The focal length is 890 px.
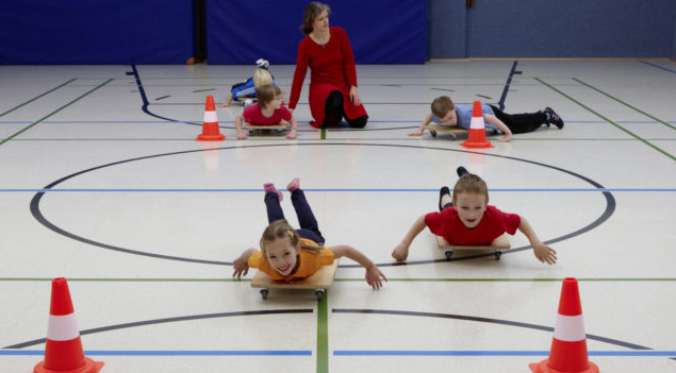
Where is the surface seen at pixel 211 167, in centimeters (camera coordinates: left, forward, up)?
(91, 645, 14)

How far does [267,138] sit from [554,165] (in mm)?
2475

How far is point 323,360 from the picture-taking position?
3164 millimetres

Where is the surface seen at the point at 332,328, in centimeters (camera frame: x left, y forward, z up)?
(2, 345, -55)

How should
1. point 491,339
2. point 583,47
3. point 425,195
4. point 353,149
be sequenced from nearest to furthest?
1. point 491,339
2. point 425,195
3. point 353,149
4. point 583,47

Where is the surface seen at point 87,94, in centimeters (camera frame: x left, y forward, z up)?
(293, 1046, 108)

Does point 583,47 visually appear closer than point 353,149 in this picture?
No

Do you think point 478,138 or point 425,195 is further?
point 478,138

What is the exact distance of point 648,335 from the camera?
11.0ft

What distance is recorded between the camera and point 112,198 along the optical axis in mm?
5484

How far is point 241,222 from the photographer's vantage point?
4.93m

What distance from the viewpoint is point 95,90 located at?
35.2ft

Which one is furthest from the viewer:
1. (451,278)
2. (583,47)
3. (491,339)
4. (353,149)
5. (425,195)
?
(583,47)

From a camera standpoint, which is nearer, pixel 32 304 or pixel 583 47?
pixel 32 304

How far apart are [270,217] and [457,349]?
1407mm

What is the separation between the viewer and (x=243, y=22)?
13.6 meters

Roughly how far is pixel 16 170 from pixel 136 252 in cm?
234

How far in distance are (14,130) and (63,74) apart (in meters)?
4.58

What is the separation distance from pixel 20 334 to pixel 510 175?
3.68 metres

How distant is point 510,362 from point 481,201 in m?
1.05

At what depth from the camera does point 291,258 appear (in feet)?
11.7

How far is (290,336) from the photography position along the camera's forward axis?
3.38 m

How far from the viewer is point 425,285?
3924mm
